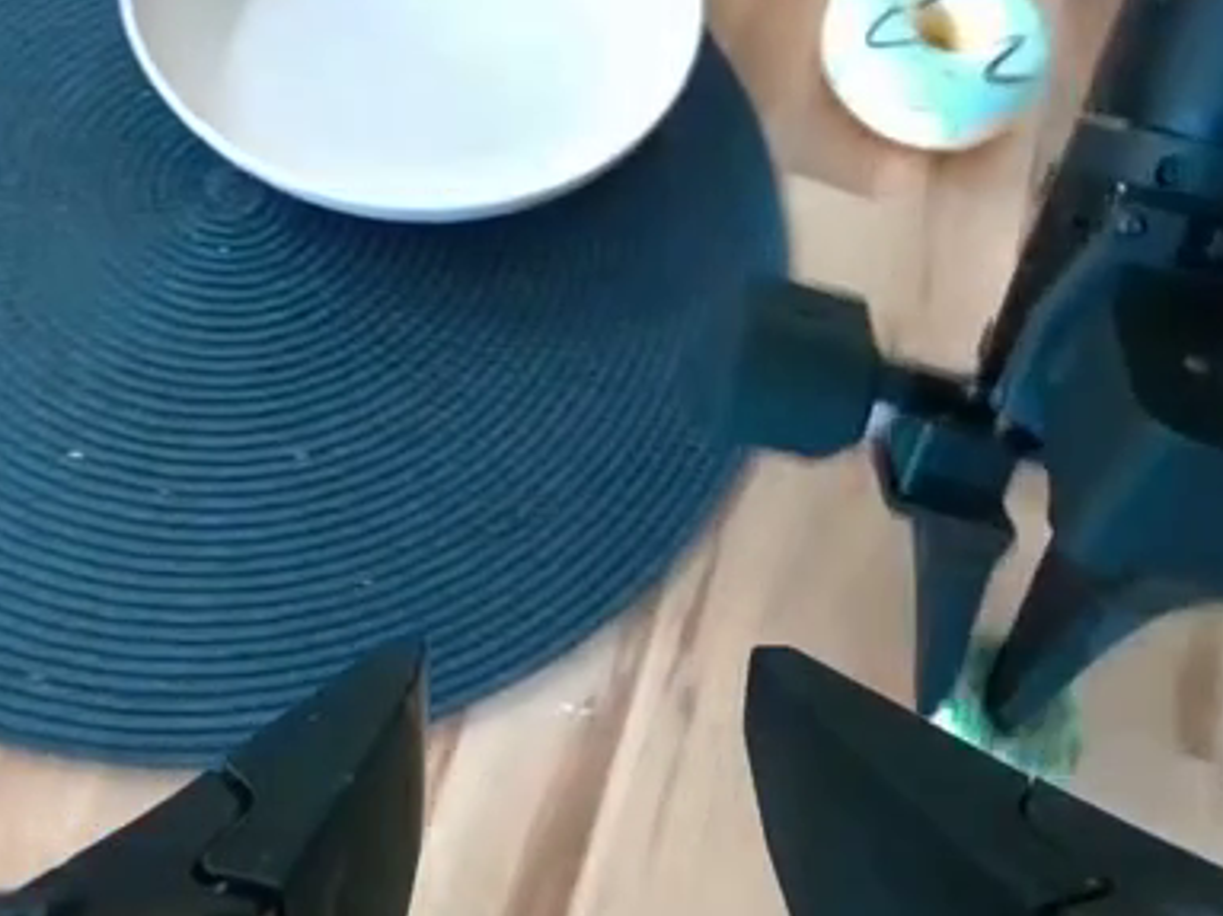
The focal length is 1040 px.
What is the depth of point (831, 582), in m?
0.330
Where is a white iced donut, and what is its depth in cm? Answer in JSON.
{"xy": [937, 43], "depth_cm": 38.3}
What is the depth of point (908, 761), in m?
0.078
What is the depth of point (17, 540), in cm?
30.3
